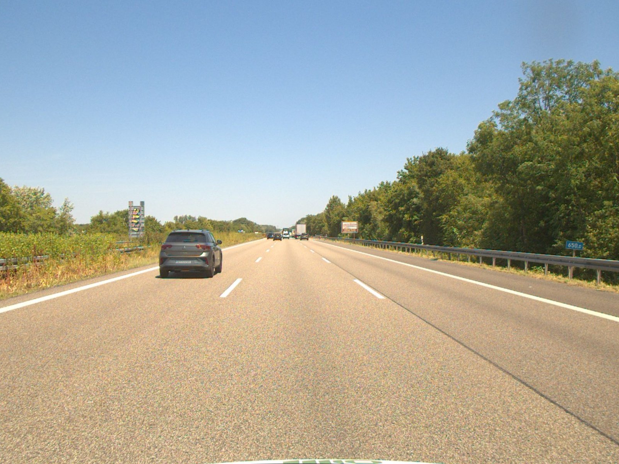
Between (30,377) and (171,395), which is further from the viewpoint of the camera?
(30,377)

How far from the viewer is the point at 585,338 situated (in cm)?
928

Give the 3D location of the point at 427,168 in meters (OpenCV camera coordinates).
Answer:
(10.37, -5.30, 55.13)

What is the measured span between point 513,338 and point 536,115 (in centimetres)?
2461

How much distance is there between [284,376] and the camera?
6.62 m

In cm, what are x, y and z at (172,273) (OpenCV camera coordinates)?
(-405, 118, 1842)

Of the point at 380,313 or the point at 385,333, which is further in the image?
the point at 380,313

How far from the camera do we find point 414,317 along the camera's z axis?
37.0 ft

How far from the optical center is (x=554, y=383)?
21.1ft

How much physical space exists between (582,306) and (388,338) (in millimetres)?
5943

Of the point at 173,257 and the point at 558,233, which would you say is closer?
the point at 173,257

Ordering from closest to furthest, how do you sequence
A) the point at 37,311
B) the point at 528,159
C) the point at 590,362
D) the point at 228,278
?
the point at 590,362 < the point at 37,311 < the point at 228,278 < the point at 528,159

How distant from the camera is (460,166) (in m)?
53.3

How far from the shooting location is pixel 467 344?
8539mm

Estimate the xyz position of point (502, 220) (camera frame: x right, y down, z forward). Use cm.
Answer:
(1159, -64, 3765)

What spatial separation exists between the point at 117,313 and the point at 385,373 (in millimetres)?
6442

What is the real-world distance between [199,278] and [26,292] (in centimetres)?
512

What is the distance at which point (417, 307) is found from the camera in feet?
42.3

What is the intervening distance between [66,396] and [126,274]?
16951 millimetres

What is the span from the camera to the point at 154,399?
574 centimetres

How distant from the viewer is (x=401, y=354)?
7865mm

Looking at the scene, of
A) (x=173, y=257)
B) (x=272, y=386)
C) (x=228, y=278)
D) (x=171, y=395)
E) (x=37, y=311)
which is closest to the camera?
(x=171, y=395)

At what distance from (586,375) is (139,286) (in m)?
12.8
